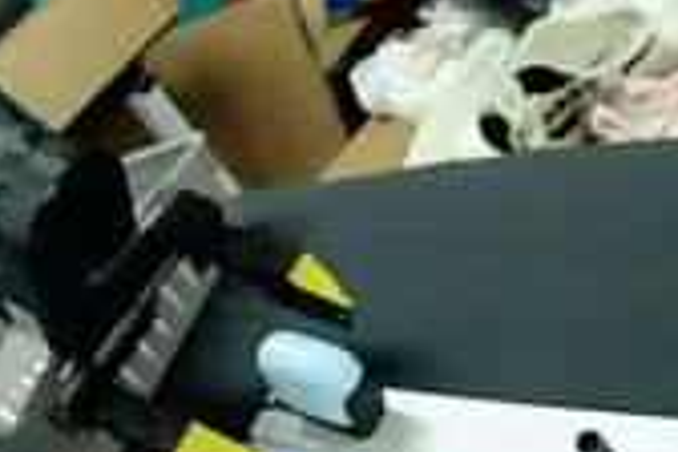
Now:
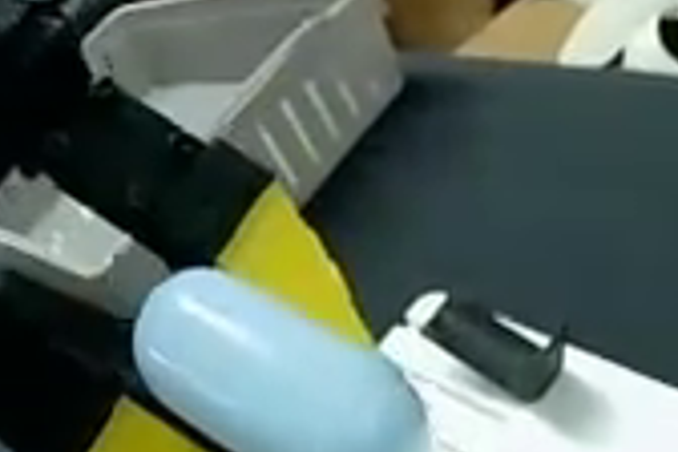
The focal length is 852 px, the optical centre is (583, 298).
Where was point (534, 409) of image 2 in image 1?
[370, 444]
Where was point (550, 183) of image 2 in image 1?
[371, 268]
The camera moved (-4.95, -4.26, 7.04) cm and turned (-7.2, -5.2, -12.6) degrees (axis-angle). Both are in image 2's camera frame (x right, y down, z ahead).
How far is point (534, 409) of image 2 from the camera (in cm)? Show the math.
Same point in image 1: (370, 444)
Lens distortion: small
Corrected for the turn = (370, 444) rotated by (7.2, 5.2, 12.6) degrees = (438, 295)
Disparity in y = 295 - 409 = -114 px
Pixels from centre = 295 - 298 = -3 px
Depth = (focal length * move down - pixels from centre * move ahead) / disparity = (852 * (-4.26) - (-3) * 7.04) / (-114) = (-3629.52 - (-21.12)) / (-114) = -3608.4 / (-114) = 31.7 cm
